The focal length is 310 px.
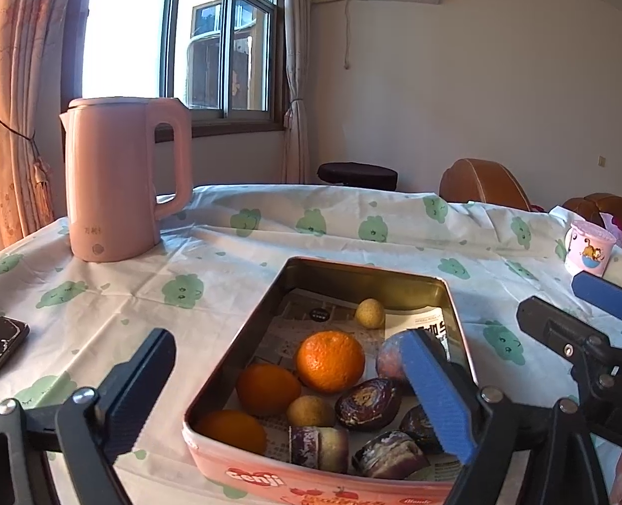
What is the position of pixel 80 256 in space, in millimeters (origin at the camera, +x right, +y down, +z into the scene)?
(-306, 6, 323)

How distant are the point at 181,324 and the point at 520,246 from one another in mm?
517

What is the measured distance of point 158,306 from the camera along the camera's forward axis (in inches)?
10.25

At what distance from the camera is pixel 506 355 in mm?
225

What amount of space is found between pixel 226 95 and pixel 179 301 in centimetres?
174.7

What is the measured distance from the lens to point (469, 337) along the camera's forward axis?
0.820 feet

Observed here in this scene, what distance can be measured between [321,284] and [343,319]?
0.04 m

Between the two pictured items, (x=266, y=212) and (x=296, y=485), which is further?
(x=266, y=212)

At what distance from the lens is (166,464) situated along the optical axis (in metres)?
0.13

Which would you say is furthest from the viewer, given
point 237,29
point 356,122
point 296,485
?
point 356,122

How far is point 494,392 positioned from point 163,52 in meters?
1.63

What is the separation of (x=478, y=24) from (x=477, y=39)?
0.15 metres

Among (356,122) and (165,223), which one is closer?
(165,223)

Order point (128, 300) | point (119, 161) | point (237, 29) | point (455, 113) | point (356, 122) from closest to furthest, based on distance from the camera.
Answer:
point (128, 300) → point (119, 161) → point (237, 29) → point (455, 113) → point (356, 122)

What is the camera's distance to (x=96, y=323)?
0.728ft

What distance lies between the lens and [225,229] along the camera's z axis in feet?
1.37

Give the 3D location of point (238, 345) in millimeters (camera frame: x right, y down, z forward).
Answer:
(-43, 56, 175)

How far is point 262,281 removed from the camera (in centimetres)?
32.7

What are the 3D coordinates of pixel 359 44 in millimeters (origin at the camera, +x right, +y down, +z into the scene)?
(440, -1741, 2111)

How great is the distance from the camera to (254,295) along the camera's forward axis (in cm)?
30.1

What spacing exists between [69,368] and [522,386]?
1.177ft

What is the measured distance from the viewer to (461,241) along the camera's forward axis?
1.435 feet

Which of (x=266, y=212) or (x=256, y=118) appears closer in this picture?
(x=266, y=212)
